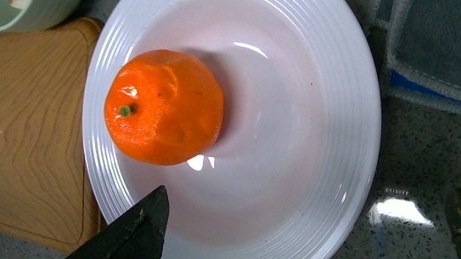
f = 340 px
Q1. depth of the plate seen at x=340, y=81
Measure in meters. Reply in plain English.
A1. The distance between the lens and the plate seen at x=340, y=81 is 0.170 m.

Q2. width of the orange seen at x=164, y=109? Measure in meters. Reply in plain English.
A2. A gripper closing on the orange seen at x=164, y=109 needs an opening of about 0.071 m.

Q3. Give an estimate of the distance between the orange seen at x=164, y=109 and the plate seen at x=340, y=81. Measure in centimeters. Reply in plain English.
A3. A string stretched from the orange seen at x=164, y=109 to the plate seen at x=340, y=81 would measure 9.7 cm.

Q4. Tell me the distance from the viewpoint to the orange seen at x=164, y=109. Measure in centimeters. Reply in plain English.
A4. Measured from the camera, the orange seen at x=164, y=109 is 18.7 cm away.

